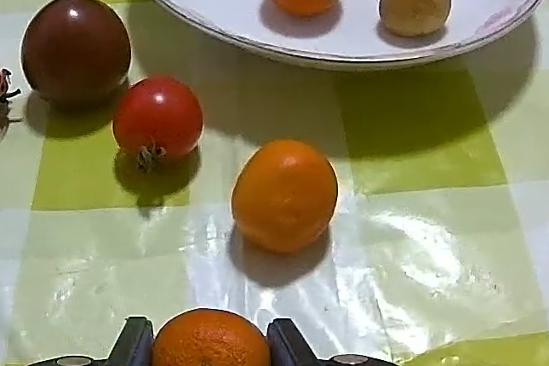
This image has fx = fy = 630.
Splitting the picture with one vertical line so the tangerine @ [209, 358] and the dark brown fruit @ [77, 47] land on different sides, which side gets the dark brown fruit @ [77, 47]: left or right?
Left.
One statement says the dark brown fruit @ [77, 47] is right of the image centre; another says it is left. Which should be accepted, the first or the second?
The second.
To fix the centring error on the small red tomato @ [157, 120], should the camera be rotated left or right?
Left.
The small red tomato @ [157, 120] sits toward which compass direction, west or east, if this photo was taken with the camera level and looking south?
East.
